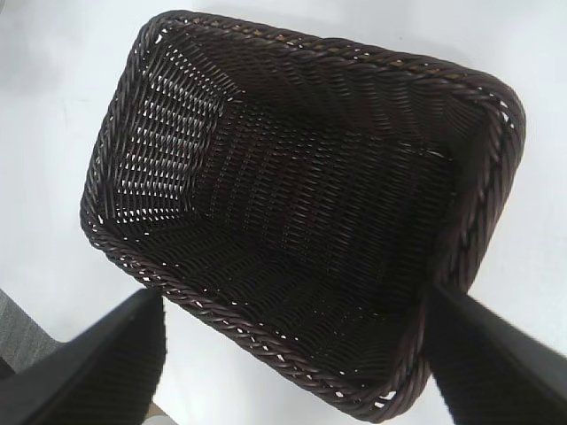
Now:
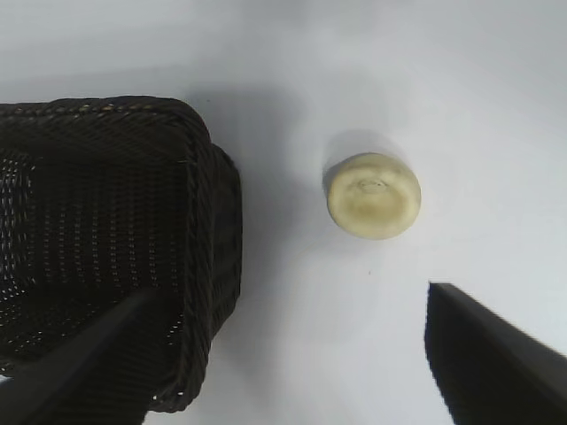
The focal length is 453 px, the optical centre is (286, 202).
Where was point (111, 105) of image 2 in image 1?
[400, 62]
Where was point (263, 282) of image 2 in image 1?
hidden
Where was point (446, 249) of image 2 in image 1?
out of view
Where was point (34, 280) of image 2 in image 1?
[194, 209]
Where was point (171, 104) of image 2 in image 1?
[488, 81]
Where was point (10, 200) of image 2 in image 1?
[201, 123]
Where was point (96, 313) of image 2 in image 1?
[259, 268]
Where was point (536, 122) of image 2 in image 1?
out of view
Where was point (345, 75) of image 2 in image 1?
out of view
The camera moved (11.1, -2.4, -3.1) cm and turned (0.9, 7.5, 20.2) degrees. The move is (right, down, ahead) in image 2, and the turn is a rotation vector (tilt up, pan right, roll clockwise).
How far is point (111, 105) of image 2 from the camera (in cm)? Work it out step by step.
In image 1: (400, 62)
Lens distortion: small
Corrected for the turn = (400, 62) rotated by (-0.9, -7.5, -20.2) degrees = (287, 52)
Disparity in x = 287 − 111 = 176 px
Pixels from centre = 287 − 286 = 1 px
Depth = (focal length × move right − pixels from centre × move ahead) ÷ disparity = (453 × 11.1 − 1 × (-3.1)) ÷ 176 = (5028.3 − (-3.1)) ÷ 176 = 5031.4 ÷ 176 = 28.6 cm
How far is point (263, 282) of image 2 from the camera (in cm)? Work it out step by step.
In image 1: hidden, so can't triangulate
Depth by eye ≈ 35.2 cm
